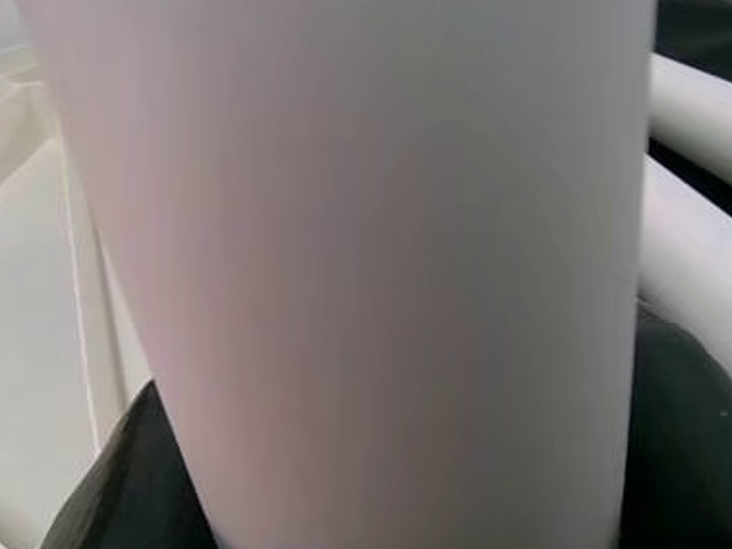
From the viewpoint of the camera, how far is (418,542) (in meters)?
0.054

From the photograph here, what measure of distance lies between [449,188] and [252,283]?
0.014 metres

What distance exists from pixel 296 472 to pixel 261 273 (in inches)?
0.55

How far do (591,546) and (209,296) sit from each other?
0.034 m

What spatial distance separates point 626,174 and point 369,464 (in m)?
0.027

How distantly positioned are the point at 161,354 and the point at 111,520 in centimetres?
1.4

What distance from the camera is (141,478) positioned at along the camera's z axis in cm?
6.2

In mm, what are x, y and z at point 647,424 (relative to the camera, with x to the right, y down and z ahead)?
(22, 12, 62)

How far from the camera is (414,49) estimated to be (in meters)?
0.046

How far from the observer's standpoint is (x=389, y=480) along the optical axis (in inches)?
2.06

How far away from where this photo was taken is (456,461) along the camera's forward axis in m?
0.052

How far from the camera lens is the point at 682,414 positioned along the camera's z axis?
2.43 inches

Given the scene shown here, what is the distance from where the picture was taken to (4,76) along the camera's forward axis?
374 mm

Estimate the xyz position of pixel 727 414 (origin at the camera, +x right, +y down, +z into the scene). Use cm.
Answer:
(2.8, 1.1, 6.2)

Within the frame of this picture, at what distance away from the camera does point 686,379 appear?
65mm

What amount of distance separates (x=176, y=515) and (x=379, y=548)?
16 mm

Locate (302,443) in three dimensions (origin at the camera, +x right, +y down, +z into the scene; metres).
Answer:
(-0.004, 0.011, 0.052)

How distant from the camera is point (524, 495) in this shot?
5.4 cm
